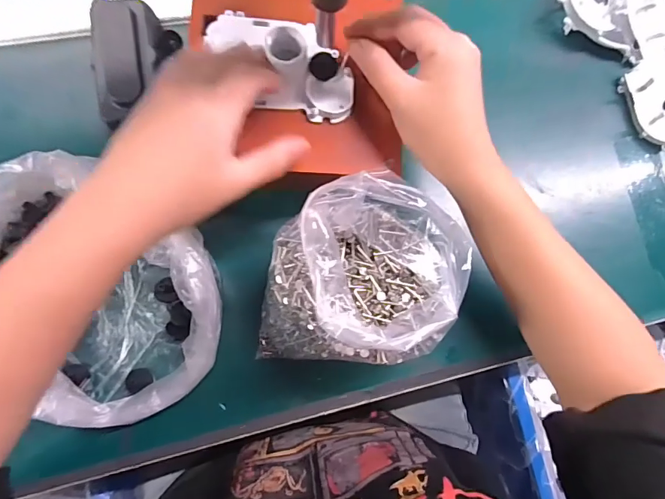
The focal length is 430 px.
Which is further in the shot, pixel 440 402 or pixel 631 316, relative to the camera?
pixel 440 402

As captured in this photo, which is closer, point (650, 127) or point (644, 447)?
point (644, 447)

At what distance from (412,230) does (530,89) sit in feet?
0.81

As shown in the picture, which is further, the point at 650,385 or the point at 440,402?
the point at 440,402

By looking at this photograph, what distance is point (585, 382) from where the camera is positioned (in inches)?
11.23

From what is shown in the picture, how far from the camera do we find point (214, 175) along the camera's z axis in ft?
0.83

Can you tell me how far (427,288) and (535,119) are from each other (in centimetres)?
24.8

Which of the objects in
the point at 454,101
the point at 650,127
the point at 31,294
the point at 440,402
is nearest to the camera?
the point at 31,294

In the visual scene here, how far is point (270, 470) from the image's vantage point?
32.8 cm

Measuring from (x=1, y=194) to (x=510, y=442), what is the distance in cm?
57.3

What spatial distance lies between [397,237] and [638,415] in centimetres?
18.9

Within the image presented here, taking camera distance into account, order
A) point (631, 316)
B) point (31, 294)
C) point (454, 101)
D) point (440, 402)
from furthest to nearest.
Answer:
point (440, 402) > point (631, 316) > point (454, 101) > point (31, 294)

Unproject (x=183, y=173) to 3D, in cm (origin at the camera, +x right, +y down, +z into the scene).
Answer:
(-7.9, -4.0, 24.4)

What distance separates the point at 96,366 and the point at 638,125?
1.699 ft

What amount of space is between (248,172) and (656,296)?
372mm

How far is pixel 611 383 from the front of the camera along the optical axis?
0.894 ft

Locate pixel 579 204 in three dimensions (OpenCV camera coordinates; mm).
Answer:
(229, -42, 378)

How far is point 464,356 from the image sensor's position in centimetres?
35.1

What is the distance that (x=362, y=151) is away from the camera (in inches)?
12.15

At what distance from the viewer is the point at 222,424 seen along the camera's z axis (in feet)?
1.12

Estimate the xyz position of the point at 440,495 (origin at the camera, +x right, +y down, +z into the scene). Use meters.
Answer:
(0.061, 0.138, 0.230)

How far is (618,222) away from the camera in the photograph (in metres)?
0.38

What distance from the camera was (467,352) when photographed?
351 mm
